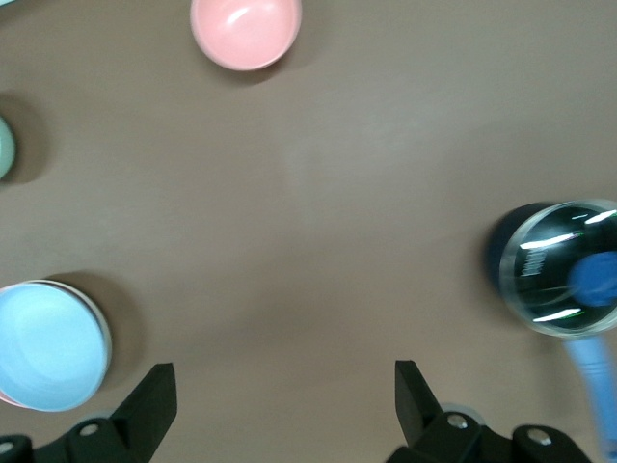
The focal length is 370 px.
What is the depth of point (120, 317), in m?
0.589
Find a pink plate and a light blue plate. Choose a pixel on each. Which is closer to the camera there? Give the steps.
Pink plate: pixel (243, 34), depth ≈ 51.5 cm
Light blue plate: pixel (54, 341), depth ≈ 56.7 cm
Comparison: 51.5 < 56.7
Answer: pink plate
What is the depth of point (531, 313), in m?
0.483
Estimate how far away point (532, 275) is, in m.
0.472
